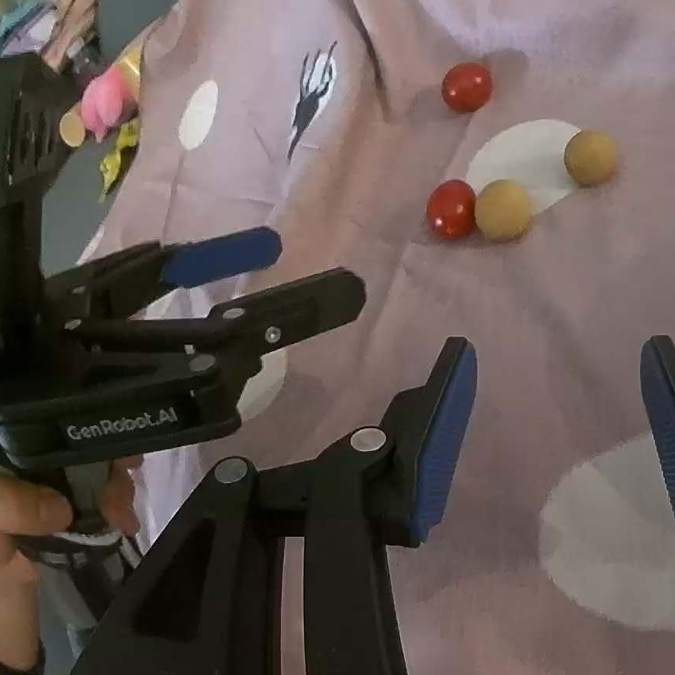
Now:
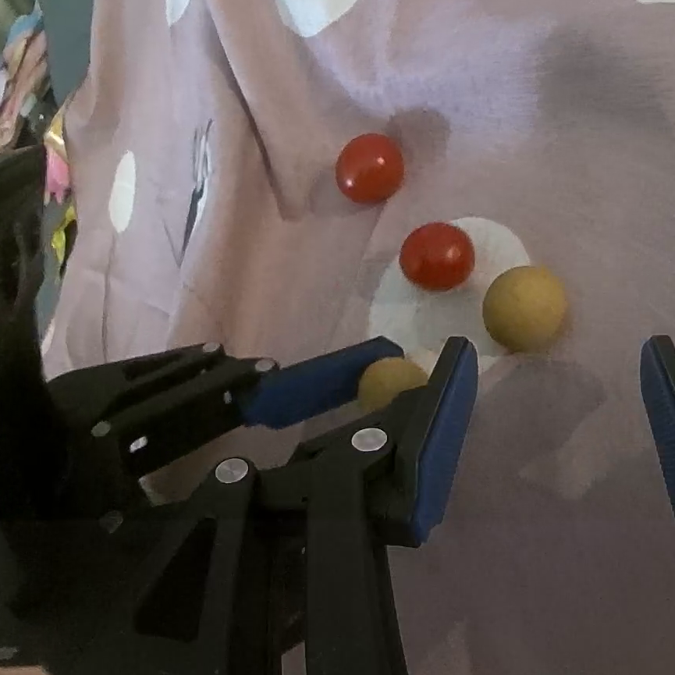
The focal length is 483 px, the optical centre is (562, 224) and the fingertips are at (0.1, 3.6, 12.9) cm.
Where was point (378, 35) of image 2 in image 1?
out of view
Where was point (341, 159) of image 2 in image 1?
[447, 77]
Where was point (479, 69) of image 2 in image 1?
[556, 26]
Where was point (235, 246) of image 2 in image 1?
[351, 137]
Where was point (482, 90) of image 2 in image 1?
[557, 40]
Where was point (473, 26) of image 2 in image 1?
out of view
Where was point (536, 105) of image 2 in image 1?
[595, 52]
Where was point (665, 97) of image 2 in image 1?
out of view
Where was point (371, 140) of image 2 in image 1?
[471, 66]
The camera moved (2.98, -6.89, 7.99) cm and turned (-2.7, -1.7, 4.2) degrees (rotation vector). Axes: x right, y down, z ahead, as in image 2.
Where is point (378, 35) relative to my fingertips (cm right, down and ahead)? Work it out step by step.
Match in image 1: out of view, so can't triangulate
Depth: about 20.2 cm
Right of the camera: about -8.6 cm
Down from the camera: about -8.8 cm
Offset = (right, down, depth) - fingertips = (-8.6, -8.8, 20.2) - (0.1, 3.6, 12.9) = (-8.7, -12.4, 7.3) cm
Between the fingers? no
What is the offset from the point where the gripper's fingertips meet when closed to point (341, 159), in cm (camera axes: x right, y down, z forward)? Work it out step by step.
Match in image 1: (447, 77)
Lens distortion: too large to triangulate
Depth: about 19.8 cm
Right of the camera: about -9.9 cm
Down from the camera: about -2.9 cm
Offset = (right, down, depth) - fingertips = (-9.9, -2.9, 19.8) - (0.1, 3.6, 12.9) = (-10.0, -6.5, 6.9) cm
Between the fingers? no
